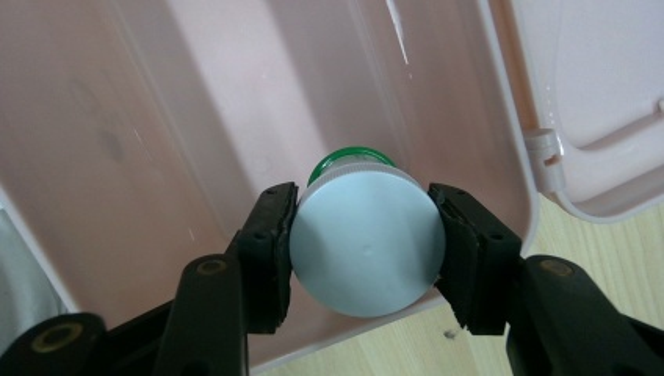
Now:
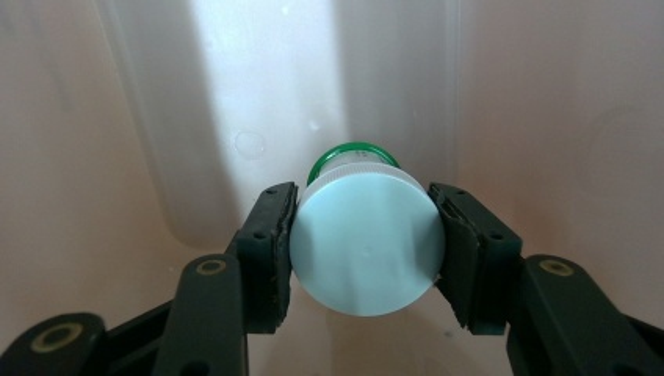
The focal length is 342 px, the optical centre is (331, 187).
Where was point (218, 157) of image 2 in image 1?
[242, 180]
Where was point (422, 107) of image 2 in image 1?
[367, 114]
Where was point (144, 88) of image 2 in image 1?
[188, 147]
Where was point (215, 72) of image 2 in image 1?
[229, 126]
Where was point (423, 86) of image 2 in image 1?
[364, 101]
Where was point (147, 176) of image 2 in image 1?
[199, 203]
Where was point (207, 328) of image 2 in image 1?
on the gripper
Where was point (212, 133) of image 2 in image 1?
[235, 165]
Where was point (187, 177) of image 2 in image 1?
[225, 198]
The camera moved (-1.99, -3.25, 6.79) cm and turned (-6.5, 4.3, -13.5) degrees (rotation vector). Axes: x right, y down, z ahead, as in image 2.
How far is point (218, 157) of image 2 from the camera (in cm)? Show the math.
Match in image 1: (242, 180)
Lens distortion: small
Without the rotation = (242, 180) rotated by (6.5, -4.3, 13.5) degrees = (222, 116)
Disparity in y = 116 - 157 = -41 px
Pixels from centre = 116 - 187 = -71 px
Depth = (focal length * move down - pixels from centre * move ahead) / disparity = (342 * (-3.25) - (-71) * 6.79) / (-41) = (-1111.5 - (-482.09)) / (-41) = -629.41 / (-41) = 15.4 cm
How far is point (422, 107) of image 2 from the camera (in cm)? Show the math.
Match in image 1: (367, 114)
Lens distortion: small
Without the rotation = (367, 114) rotated by (6.5, -4.3, 13.5) degrees = (363, 81)
Disparity in x = 363 - 422 = -59 px
Pixels from centre = 363 - 331 = 32 px
Depth = (focal length * move right - pixels from centre * move ahead) / disparity = (342 * (-1.99) - 32 * 6.79) / (-59) = (-680.58 - 217.28) / (-59) = -897.86 / (-59) = 15.2 cm
